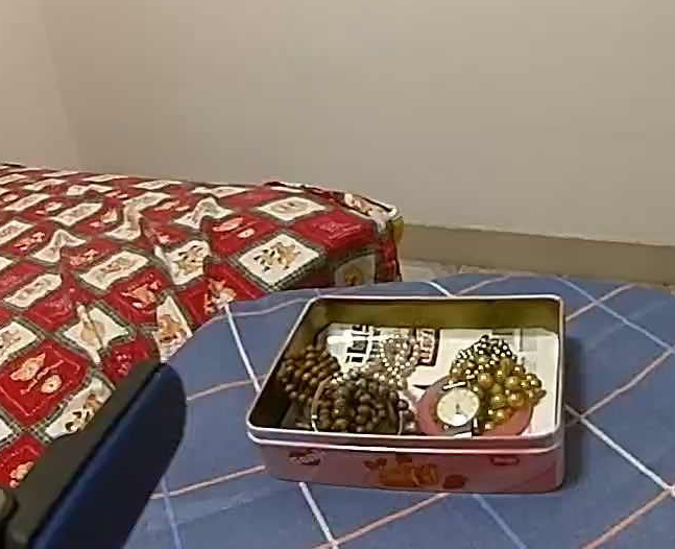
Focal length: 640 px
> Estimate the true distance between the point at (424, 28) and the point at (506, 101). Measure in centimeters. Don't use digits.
twenty-seven centimetres
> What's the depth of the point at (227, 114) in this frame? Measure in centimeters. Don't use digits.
one hundred ninety-five centimetres
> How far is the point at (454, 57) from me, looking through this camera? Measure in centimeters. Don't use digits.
one hundred forty-eight centimetres
